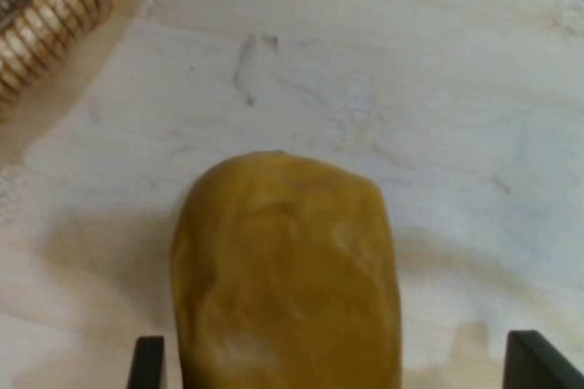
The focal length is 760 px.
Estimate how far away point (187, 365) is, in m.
0.178
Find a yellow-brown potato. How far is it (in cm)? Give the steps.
Position in the image: (283, 267)
Opposite edges: (177, 325), (399, 308)
Apparent span = sqrt((399 - 177)^2 + (325 - 308)^2) = 223 px
Actual span ≈ 5.2 cm
Depth = focal length * actual span / apparent span = 760 * 5.2 / 223 = 17.7 cm
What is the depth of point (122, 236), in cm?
22.3
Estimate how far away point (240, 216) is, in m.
0.178
